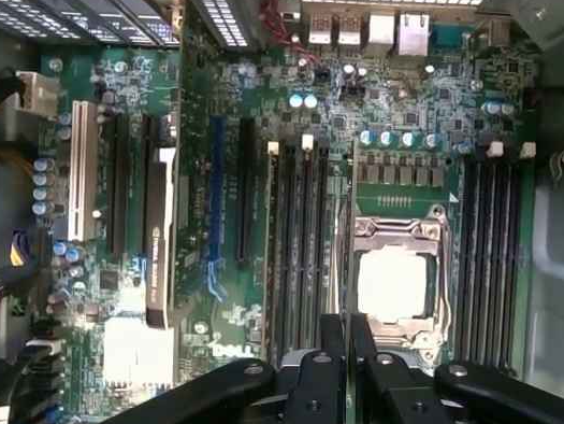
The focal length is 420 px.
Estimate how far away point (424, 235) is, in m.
0.27
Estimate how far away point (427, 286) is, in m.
0.27
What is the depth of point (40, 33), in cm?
25.1
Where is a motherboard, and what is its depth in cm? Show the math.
Position in the image: (228, 198)
Edges: (47, 225), (530, 225)
Size in pixels = 530 - 47 = 483 px
Real size ≈ 31.2 cm
Distance = focal length · real size / size in pixels = 420 · 31.2 / 483 = 27.1 cm
